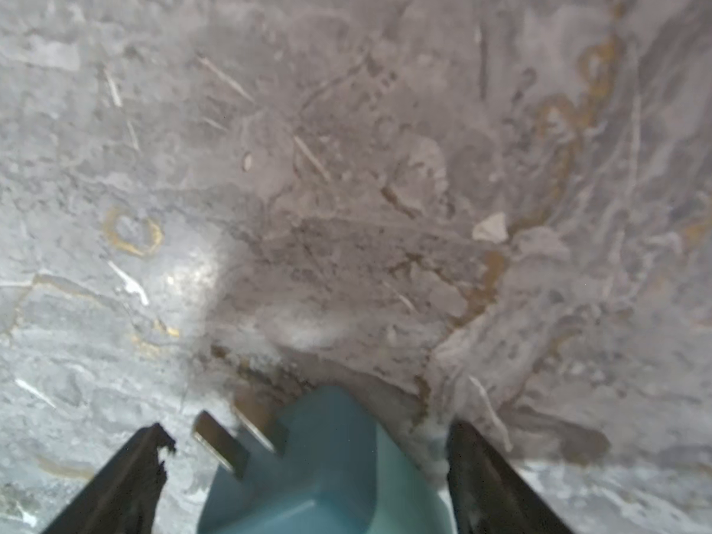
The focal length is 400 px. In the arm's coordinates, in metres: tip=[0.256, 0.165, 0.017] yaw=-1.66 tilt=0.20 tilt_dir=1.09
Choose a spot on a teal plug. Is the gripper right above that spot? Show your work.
Teal plug: pixel (324, 506)
Going straight down, the gripper lands at: (314, 452)
Offset right in the image ≈ 0.004 m
Offset up in the image ≈ 0.008 m (measured parallel to the ground, though from here the point appears below the landing spot)
Image right, in the arm's axes = (cos(yaw), sin(yaw)) = (cos(-1.66), sin(-1.66)) = (-0.089, -0.996)
Image up, in the arm's axes = (-sin(yaw), cos(yaw)) = (0.996, -0.089)
Move = offset right × image right + offset up × image up = 0.004 × (-0.089, -0.996) + 0.008 × (0.996, -0.089) = (0.008, -0.005) m
Goal = tip + move = (0.256, 0.165) + (0.008, -0.005) = (0.264, 0.160) m
Distance to move = √(0.008² + (-0.005)²) = 0.009 m
Lined up (within 0.02 m)? 0.009 < 0.02, so yes
